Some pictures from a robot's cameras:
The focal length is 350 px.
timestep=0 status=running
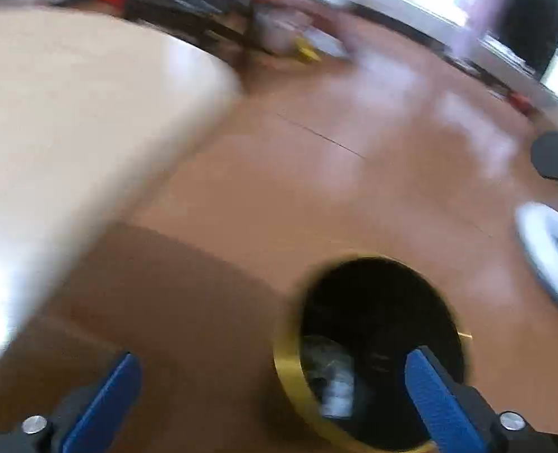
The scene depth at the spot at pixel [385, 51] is 202.1cm.
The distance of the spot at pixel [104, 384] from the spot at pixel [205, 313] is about 52.7cm.
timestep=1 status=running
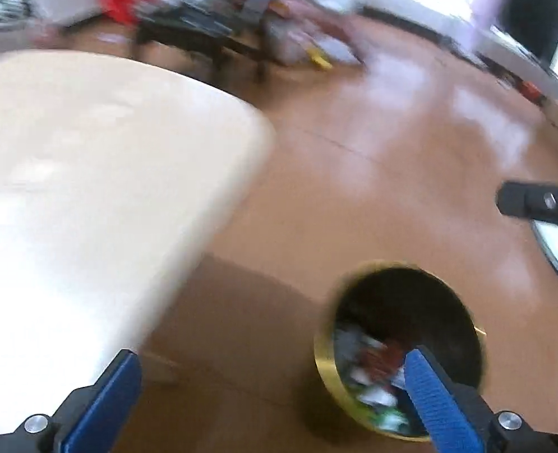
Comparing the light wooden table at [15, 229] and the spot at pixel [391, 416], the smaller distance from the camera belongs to the light wooden table at [15, 229].
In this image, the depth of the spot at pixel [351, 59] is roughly 169.4cm.
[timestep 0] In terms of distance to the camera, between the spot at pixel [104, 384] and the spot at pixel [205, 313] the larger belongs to the spot at pixel [205, 313].
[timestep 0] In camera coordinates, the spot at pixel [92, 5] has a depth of 152.8cm.
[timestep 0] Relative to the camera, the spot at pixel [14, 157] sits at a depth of 15.0cm.
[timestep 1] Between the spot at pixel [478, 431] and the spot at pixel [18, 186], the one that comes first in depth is the spot at pixel [478, 431].
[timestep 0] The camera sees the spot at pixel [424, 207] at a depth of 97.9cm.
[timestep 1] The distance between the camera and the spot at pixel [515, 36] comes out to 175.0cm.
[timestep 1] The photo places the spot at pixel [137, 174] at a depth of 22.9cm.
